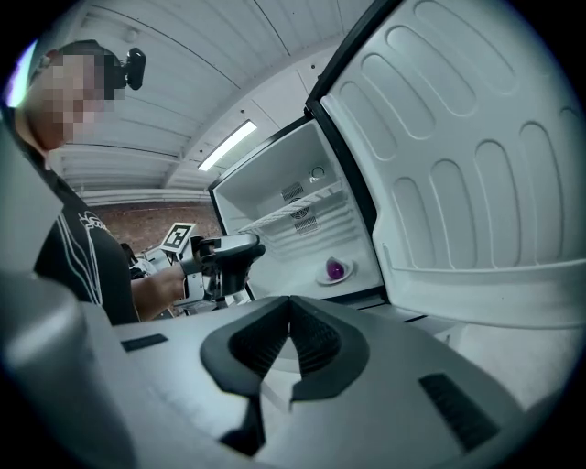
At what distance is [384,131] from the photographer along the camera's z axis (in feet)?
0.48

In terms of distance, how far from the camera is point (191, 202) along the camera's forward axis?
2860mm

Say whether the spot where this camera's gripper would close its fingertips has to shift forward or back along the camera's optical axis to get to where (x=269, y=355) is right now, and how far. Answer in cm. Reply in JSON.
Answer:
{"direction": "back", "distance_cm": 2.8}

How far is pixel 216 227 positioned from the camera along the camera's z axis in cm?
331.9

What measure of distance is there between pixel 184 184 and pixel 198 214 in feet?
2.55

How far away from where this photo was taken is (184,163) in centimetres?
183.3

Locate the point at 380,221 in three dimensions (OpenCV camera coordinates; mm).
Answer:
(131, -16, 186)

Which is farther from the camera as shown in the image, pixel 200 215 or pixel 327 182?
pixel 200 215

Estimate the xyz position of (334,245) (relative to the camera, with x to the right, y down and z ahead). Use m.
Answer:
(0.162, 0.053, 0.516)

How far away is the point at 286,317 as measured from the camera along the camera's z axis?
9.8 centimetres

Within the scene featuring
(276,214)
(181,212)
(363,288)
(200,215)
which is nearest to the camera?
(363,288)

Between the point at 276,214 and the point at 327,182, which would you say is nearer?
the point at 276,214

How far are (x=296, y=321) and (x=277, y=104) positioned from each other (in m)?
2.63

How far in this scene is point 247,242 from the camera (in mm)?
240

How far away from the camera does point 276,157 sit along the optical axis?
36.7cm

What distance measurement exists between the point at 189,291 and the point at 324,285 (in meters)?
0.33

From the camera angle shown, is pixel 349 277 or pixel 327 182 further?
pixel 327 182

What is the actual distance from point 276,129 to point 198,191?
7.032ft

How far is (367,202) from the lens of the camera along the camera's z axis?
0.22 meters

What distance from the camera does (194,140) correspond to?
1.59m

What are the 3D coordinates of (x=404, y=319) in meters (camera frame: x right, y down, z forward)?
(0.227, 0.177, 0.207)

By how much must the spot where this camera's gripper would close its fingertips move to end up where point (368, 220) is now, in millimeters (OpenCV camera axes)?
(142, -74, 120)

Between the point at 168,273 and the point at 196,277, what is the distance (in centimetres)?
6.2

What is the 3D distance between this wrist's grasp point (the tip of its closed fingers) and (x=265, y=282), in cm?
39.0

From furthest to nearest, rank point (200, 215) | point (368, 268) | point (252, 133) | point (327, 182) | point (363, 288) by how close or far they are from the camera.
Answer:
point (200, 215) > point (252, 133) > point (327, 182) > point (368, 268) > point (363, 288)

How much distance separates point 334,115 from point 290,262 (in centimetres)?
53.0

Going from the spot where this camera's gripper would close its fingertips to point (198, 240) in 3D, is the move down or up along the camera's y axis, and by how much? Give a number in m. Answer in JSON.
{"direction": "up", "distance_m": 0.038}
